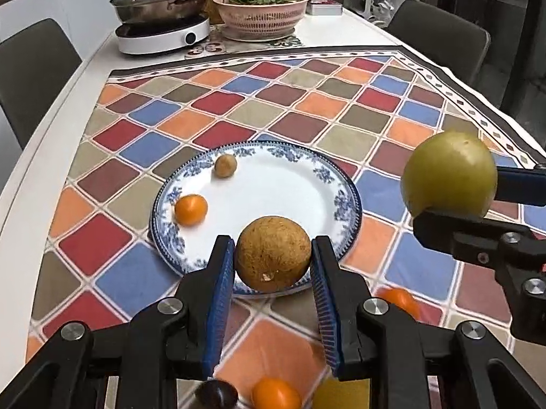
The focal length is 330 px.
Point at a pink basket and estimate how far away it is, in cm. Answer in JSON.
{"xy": [247, 22], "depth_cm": 71.7}
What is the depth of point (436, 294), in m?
0.258
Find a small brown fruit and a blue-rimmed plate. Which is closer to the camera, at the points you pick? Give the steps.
Small brown fruit: at (274, 248), depth ≈ 10.4 cm
Blue-rimmed plate: at (280, 178), depth ≈ 38.1 cm
Comparison: 10.4 < 38.1
Answer: small brown fruit
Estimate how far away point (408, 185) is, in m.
0.138
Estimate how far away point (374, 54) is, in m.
0.731
